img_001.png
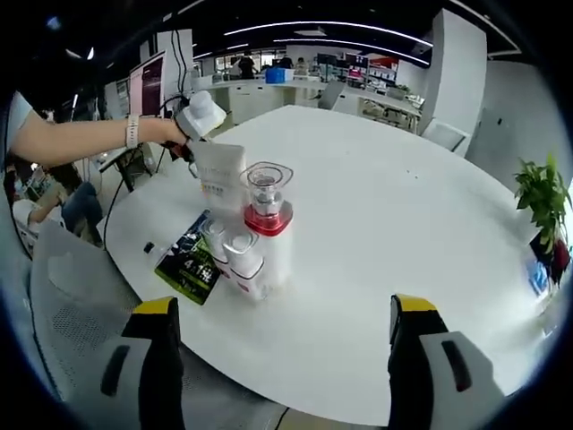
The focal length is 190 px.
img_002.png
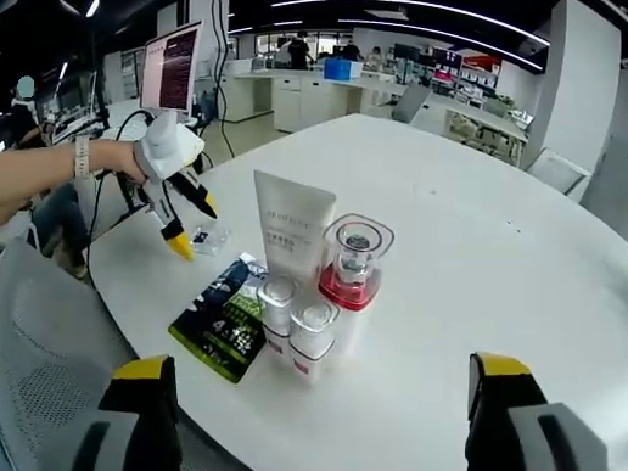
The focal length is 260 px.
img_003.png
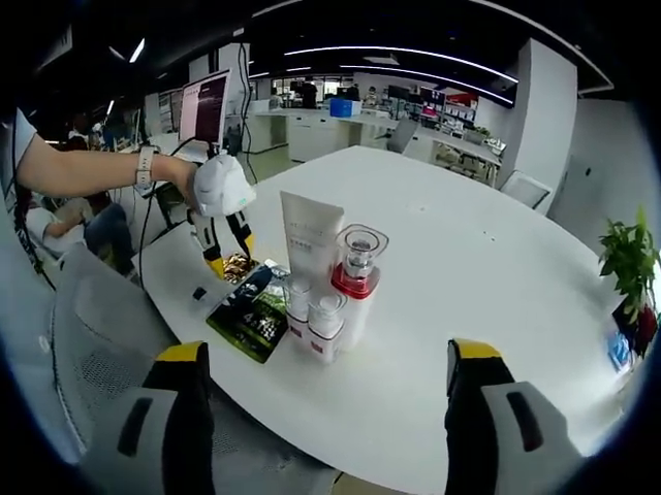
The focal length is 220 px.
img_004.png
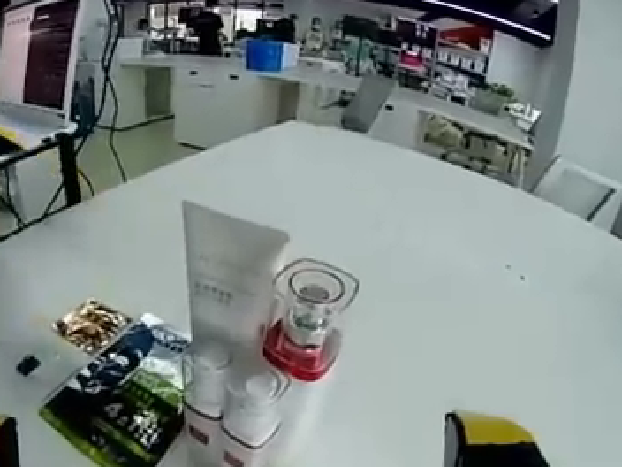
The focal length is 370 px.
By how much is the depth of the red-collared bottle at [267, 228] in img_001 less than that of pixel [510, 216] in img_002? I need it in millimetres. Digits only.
331
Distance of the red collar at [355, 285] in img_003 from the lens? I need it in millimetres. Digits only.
179
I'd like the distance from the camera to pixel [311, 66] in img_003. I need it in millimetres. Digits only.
4133
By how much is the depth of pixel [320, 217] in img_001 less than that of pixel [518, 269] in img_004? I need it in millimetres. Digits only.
238
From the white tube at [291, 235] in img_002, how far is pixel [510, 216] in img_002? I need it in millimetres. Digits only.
585
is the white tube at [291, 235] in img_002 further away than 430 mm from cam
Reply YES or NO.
NO
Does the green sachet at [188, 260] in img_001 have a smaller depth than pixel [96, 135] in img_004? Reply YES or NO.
YES
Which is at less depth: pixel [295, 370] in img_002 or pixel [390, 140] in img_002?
pixel [295, 370] in img_002
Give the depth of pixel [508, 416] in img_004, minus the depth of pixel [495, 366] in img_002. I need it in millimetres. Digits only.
234
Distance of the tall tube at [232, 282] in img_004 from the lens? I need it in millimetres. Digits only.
188
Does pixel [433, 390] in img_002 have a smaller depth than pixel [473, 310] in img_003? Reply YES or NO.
YES
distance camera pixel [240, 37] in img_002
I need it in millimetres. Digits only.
4224
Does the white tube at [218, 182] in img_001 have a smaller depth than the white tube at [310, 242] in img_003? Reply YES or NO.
YES
